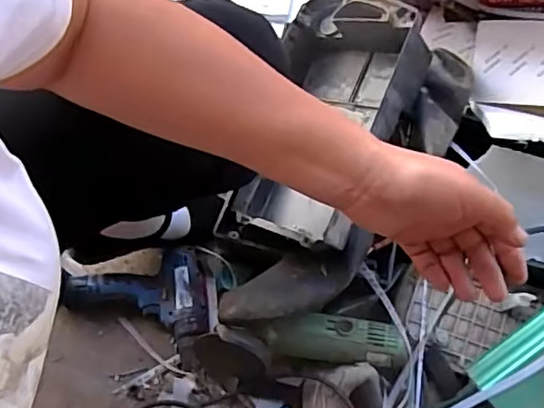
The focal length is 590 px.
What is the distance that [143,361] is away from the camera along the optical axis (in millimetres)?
869

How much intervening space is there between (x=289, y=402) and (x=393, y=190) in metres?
0.533

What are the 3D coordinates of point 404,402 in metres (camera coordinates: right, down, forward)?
(0.173, 0.258, 0.763)

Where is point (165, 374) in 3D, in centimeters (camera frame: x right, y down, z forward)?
(-15.3, 24.4, 85.2)

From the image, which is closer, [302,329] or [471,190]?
[471,190]

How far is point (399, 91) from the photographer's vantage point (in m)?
0.782

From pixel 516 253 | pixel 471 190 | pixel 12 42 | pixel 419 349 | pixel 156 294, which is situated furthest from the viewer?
pixel 156 294

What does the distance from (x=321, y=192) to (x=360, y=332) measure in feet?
1.390

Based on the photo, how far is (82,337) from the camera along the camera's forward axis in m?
0.874

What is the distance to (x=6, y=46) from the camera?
1.007ft

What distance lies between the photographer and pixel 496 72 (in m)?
0.939

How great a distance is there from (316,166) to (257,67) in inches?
3.04

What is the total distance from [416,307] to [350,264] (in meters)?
0.151

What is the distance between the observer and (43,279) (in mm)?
306

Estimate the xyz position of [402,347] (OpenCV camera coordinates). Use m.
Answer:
(0.171, 0.188, 0.768)

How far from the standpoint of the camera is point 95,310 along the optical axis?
88.4cm

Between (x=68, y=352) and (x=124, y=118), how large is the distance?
0.563 metres

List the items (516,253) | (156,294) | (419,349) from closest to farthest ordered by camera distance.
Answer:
(516,253) → (419,349) → (156,294)

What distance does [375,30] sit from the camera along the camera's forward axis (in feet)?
2.765

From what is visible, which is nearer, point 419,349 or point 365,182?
point 365,182

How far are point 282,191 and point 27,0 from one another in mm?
575

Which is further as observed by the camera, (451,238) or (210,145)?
(451,238)

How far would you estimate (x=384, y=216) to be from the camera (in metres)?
0.416
